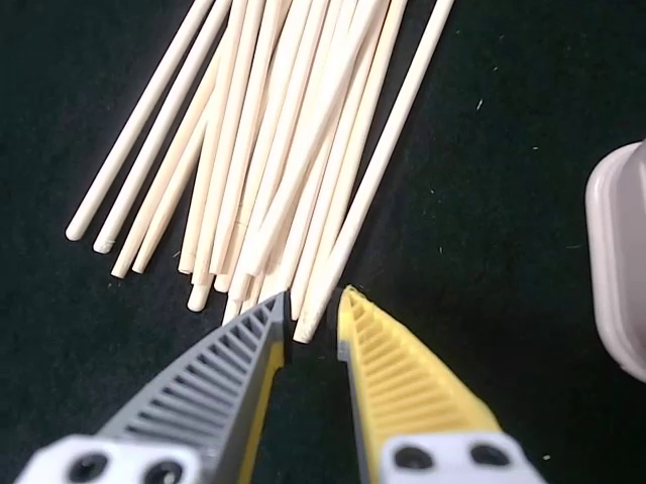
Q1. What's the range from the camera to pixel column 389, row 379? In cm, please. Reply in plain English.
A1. The range from the camera to pixel column 389, row 379 is 8.8 centimeters.

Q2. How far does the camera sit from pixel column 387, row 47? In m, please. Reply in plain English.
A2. The camera sees pixel column 387, row 47 at a depth of 0.157 meters.

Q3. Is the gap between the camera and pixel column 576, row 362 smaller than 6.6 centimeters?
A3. Nope.

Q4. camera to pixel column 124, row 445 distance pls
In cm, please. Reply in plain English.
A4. The distance from the camera to pixel column 124, row 445 is 7.5 centimeters.

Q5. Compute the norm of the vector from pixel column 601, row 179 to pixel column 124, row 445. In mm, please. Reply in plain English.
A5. The distance separating pixel column 601, row 179 and pixel column 124, row 445 is roughly 141 millimeters.

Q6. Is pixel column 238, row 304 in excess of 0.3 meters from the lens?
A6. Nope.

